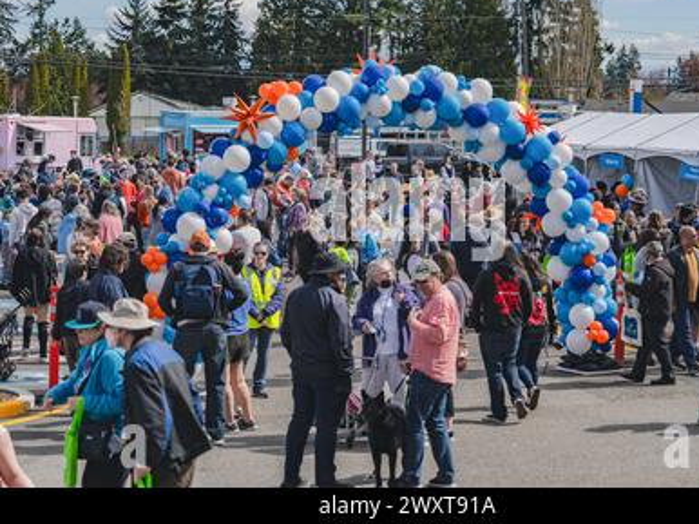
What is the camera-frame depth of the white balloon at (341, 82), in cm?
1345.7
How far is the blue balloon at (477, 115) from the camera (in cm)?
1382.0
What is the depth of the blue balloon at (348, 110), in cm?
1343.8
